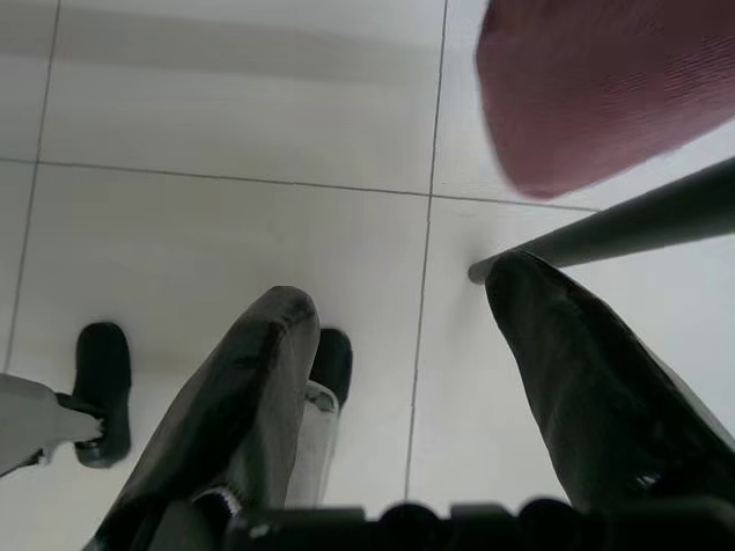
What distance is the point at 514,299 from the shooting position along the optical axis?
0.303 ft

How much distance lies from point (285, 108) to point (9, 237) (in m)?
0.411

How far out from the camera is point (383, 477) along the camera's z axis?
0.610 m

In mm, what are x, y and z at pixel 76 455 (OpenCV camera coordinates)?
(-358, 222, 578)

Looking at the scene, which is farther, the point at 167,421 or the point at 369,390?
the point at 369,390

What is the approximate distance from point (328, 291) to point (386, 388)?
5.91 inches

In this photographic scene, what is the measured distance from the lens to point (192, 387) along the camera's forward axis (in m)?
0.067

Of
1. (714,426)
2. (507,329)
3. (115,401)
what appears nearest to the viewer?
(714,426)

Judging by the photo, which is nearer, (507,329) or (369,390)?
(507,329)

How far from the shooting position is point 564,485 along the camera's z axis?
0.075m

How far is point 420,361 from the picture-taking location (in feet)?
2.051

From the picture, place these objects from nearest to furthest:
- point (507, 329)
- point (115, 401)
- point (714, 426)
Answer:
point (714, 426) < point (507, 329) < point (115, 401)

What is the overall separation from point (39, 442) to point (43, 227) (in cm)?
29.4

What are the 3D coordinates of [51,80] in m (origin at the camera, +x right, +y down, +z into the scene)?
(-0.446, -0.276, 0.658)

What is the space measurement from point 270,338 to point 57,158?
0.722 meters

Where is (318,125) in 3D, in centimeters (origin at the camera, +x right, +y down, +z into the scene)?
(-6.8, -20.9, 65.2)

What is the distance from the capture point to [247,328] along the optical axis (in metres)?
0.076

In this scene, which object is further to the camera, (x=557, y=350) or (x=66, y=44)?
(x=66, y=44)

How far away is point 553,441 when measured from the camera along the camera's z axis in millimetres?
76

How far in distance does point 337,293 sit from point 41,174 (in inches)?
17.30

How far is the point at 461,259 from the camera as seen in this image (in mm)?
635

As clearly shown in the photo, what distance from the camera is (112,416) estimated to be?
23.04 inches

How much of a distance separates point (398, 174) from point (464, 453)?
0.383 m
